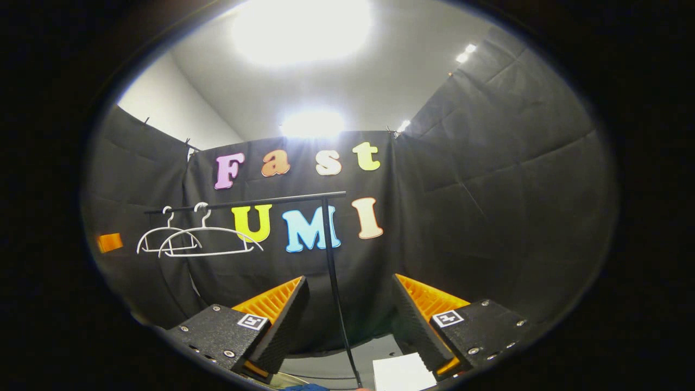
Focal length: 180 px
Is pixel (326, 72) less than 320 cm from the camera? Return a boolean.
True
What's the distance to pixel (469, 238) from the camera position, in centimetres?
59.9
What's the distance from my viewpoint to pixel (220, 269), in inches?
35.9
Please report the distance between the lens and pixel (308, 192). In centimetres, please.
117.8
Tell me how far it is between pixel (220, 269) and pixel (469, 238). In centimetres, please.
153.3
